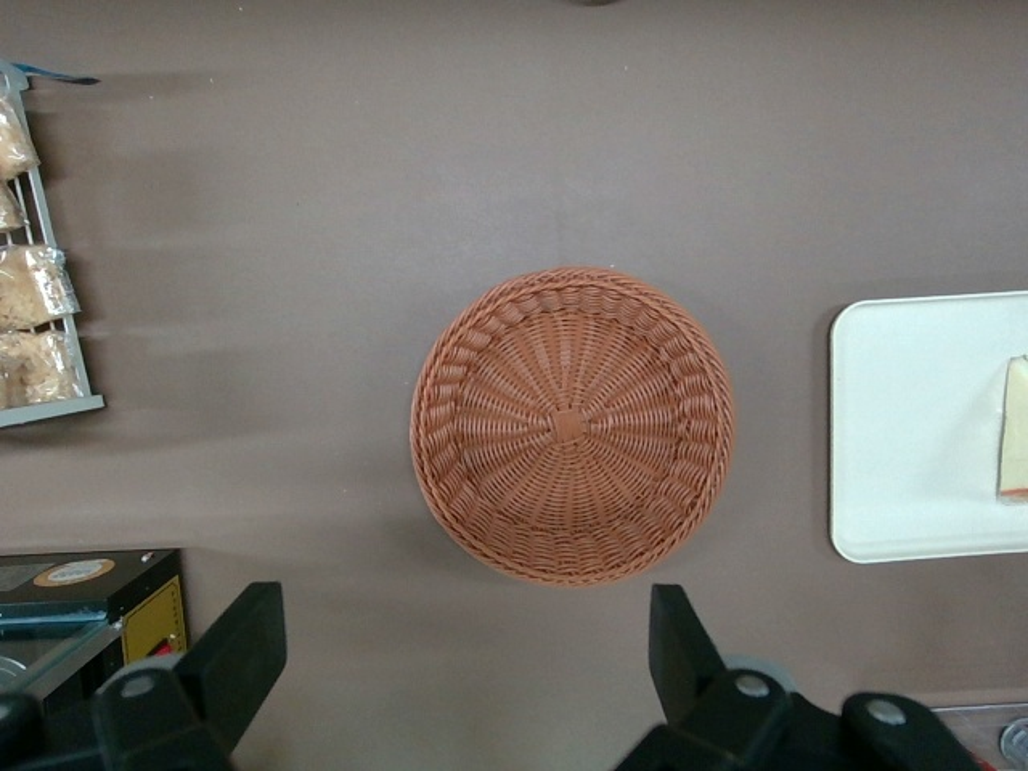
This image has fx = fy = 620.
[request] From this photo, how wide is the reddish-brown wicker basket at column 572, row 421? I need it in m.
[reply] The reddish-brown wicker basket at column 572, row 421: about 0.29 m.
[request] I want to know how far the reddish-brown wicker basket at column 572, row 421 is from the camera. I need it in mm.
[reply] I'd estimate 600 mm.
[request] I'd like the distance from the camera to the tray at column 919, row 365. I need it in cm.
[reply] It's about 61 cm away.
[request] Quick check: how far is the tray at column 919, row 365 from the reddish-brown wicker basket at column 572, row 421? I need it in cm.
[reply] Roughly 35 cm.
